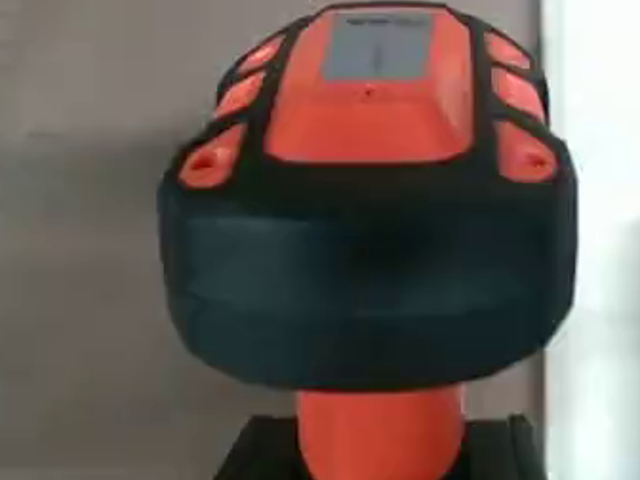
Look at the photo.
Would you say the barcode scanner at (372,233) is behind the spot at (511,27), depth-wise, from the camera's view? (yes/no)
No
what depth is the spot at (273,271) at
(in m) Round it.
Approximately 0.09 meters
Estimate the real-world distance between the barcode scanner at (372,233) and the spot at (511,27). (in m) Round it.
Approximately 0.20 meters
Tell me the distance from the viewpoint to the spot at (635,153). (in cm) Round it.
Approximately 25 centimeters
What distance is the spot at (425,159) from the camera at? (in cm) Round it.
Approximately 9 centimeters
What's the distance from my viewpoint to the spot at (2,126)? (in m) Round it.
Approximately 0.30 meters
